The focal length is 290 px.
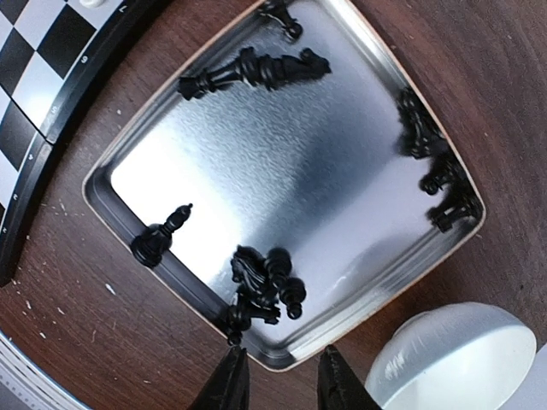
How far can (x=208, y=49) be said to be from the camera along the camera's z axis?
0.117 metres

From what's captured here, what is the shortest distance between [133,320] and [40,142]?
130 mm

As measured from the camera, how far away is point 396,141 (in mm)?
143

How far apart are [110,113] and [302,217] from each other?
119 mm

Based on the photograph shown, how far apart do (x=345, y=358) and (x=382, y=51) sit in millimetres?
198

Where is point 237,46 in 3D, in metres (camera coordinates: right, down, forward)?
(-0.020, -0.076, 0.126)

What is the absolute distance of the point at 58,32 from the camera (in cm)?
10.4

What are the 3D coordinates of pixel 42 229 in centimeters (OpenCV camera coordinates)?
(-16.1, 1.8, 15.2)

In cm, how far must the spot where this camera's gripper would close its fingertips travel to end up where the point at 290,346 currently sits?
9.2

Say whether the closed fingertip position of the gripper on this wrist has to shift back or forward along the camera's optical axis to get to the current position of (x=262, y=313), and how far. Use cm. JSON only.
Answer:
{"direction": "forward", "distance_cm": 6.6}

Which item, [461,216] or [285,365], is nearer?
[461,216]

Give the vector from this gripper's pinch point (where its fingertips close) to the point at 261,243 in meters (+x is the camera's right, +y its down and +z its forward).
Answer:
(-0.011, -0.032, 0.065)

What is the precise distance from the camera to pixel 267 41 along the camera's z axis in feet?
0.415

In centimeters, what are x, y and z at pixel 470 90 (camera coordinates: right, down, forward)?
(11.2, -6.5, 13.5)

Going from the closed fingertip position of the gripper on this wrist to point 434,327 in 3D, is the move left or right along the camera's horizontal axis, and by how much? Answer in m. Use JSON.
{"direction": "right", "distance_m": 0.081}

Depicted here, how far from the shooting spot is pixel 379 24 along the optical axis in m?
0.125

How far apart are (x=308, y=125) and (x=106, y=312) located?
0.595 feet

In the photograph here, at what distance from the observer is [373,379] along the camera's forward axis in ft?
0.447

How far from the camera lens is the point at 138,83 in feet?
0.428

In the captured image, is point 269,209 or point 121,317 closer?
point 269,209

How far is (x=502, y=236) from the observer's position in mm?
161

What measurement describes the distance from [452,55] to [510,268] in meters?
0.162

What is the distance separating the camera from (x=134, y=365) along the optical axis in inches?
7.32

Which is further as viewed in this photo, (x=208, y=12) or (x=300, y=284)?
(x=300, y=284)

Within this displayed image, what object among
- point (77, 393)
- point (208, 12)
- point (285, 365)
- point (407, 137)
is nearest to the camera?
point (208, 12)

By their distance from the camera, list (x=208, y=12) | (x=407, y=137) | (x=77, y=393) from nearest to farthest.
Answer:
(x=208, y=12) → (x=407, y=137) → (x=77, y=393)

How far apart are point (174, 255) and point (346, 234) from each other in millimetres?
98
